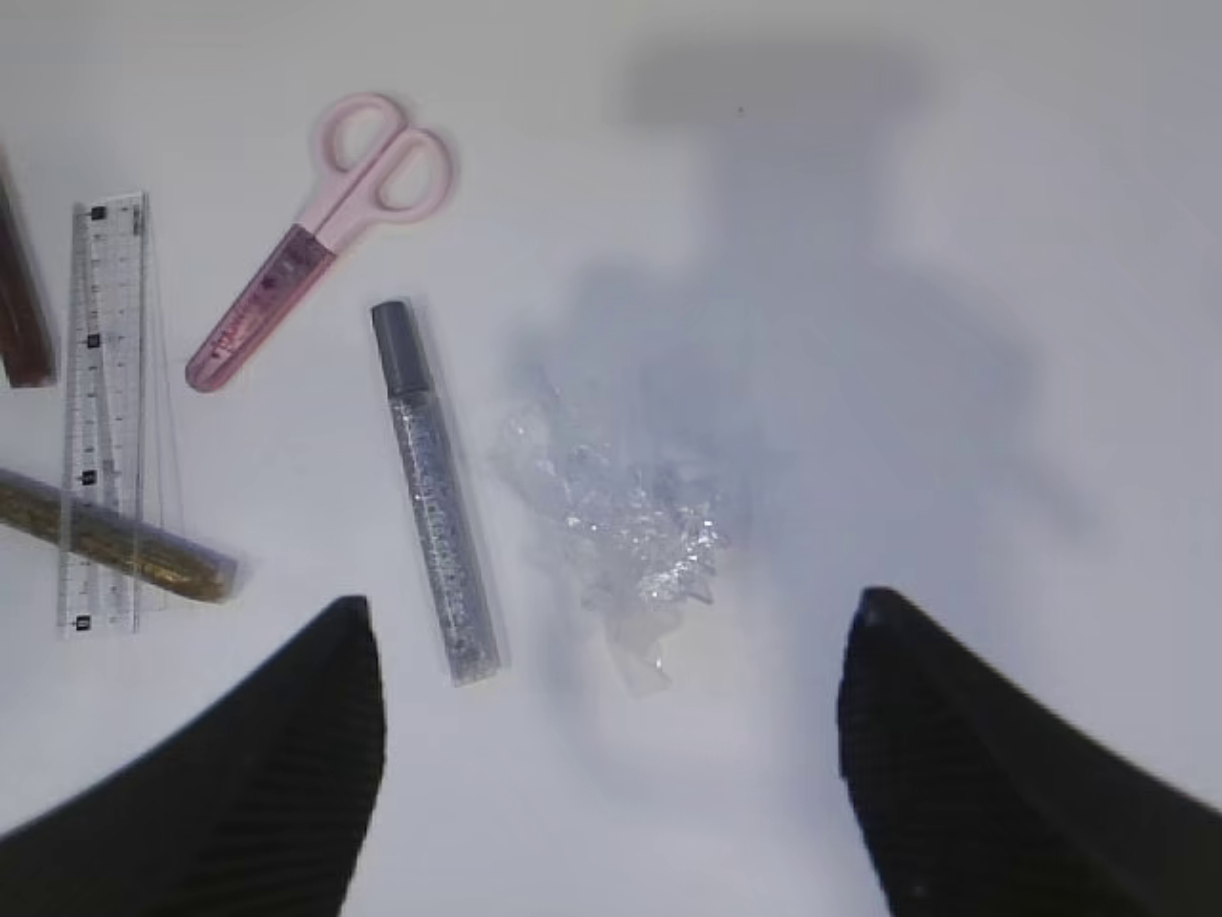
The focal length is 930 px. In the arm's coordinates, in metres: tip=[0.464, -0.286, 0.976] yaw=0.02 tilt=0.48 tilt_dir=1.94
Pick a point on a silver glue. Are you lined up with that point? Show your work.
Silver glue: at (436, 493)
Where the gripper would land: (697, 511)
Error right in the image ≈ -0.086 m
Error up in the image ≈ 0.007 m
Image right, in the arm's axes = (cos(yaw), sin(yaw)) = (cos(0.02), sin(0.02)) = (1.000, 0.020)
Image up, in the arm's axes = (-sin(yaw), cos(yaw)) = (-0.020, 1.000)
Move = error right · image right + error up · image up = -0.086 · (1.000, 0.020) + 0.007 · (-0.020, 1.000) = (-0.086, 0.005) m
Target = tip + move = (0.464, -0.286) + (-0.086, 0.005) = (0.378, -0.281) m
Length of the move = √((-0.086)² + 0.005²) = 0.086 m
Lined up (within 0.02 m)? 0.086 ≥ 0.02, so no
